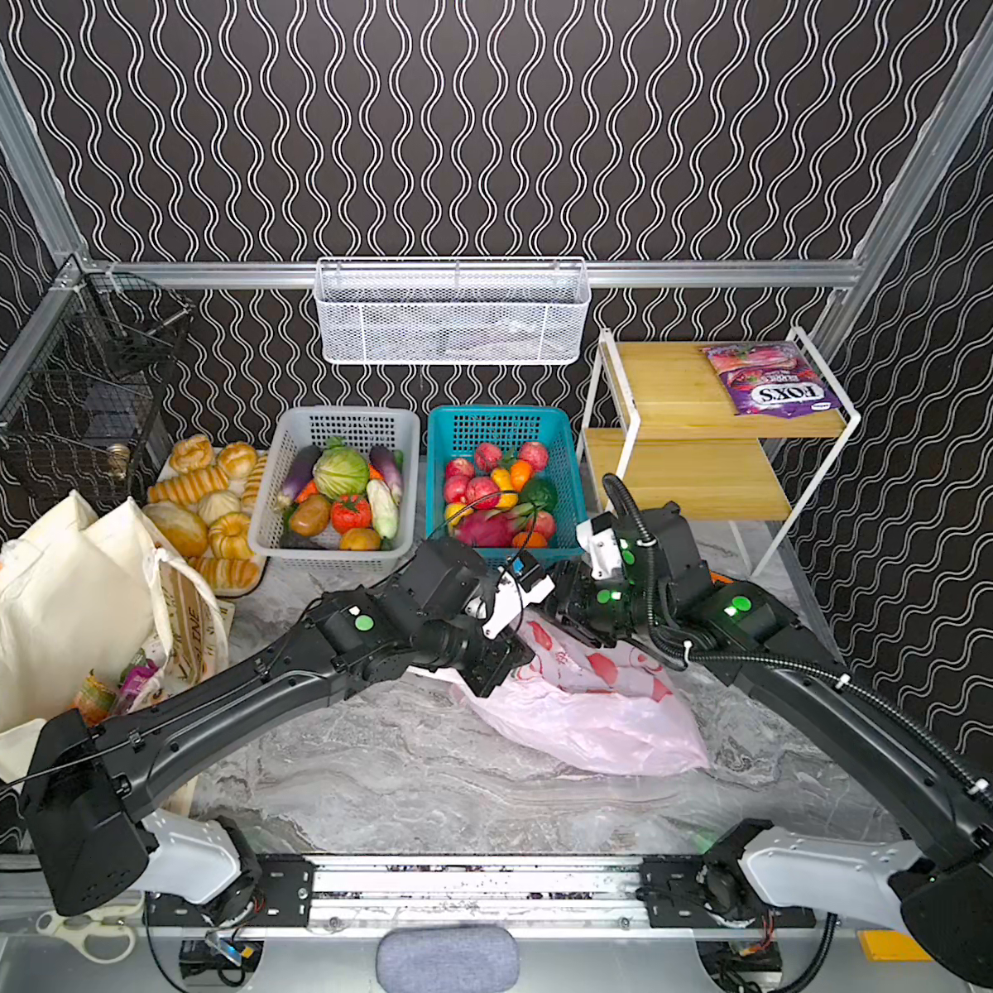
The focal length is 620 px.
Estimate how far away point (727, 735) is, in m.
0.893
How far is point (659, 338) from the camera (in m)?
1.064
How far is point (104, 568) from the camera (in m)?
0.802
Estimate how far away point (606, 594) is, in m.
0.645
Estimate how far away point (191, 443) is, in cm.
119.9
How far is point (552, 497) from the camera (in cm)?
110.5
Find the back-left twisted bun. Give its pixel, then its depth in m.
(190, 453), 1.185 m
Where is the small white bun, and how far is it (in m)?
(213, 505), 1.097 m
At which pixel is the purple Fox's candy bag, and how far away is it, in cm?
(766, 378), 82.0 cm
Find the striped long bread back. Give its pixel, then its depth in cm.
(184, 489), 113.1 cm
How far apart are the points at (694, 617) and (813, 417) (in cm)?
46.5
